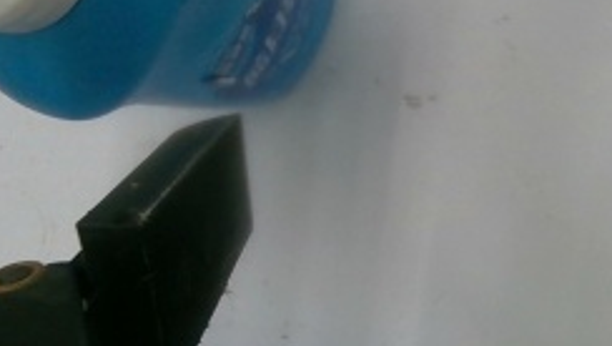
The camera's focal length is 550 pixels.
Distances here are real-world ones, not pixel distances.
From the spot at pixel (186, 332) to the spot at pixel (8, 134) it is 27.8 cm.
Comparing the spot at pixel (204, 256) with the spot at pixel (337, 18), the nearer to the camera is the spot at pixel (204, 256).
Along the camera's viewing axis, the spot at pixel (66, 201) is 32.1 cm out.
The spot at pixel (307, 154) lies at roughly 28.6 cm from the camera.
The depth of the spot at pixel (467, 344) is 28.8 cm.
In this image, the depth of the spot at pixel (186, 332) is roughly 8.5 cm.
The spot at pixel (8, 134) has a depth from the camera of 32.0 cm.
